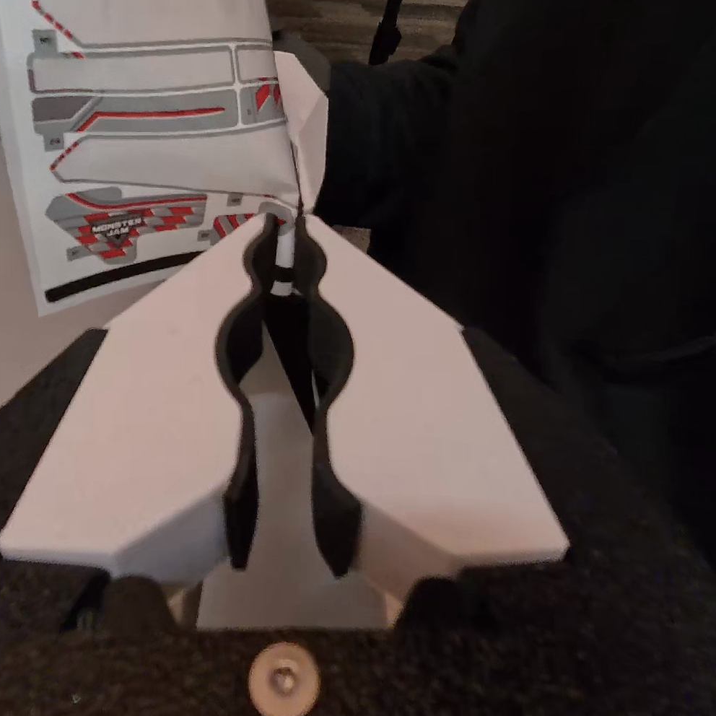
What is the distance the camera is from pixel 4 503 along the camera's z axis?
0.220 ft

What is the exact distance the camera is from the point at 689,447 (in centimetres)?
21.9

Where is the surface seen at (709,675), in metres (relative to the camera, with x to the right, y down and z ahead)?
(0.032, 0.028, 0.063)

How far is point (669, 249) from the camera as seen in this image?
21.7 centimetres

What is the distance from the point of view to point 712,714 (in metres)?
0.060

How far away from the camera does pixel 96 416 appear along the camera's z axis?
78mm

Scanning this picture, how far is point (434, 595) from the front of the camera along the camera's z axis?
0.212 ft

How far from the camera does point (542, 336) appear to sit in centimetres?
24.6

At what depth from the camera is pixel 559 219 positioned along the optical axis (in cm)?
24.5

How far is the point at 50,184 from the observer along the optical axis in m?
0.106
